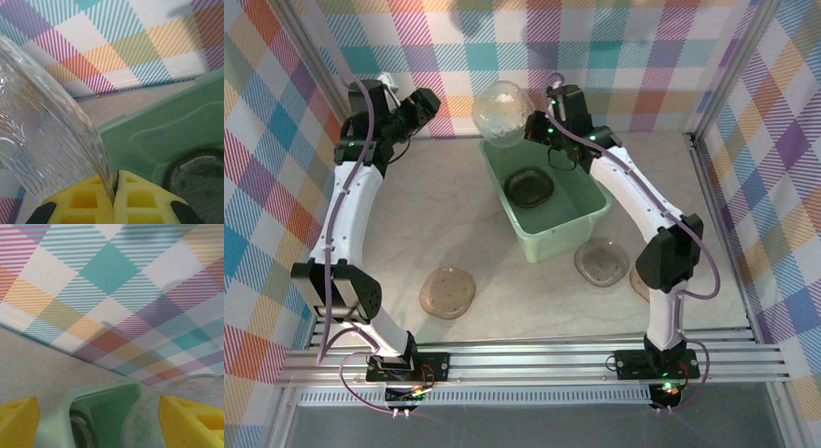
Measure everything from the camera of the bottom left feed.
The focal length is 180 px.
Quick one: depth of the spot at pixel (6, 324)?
46.6 cm

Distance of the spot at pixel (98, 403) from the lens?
52.6 cm

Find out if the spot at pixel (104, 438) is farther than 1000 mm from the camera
nope

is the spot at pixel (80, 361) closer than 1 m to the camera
yep

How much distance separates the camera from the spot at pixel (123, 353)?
61.8 cm

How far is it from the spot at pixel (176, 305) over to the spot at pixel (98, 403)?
33.7 cm

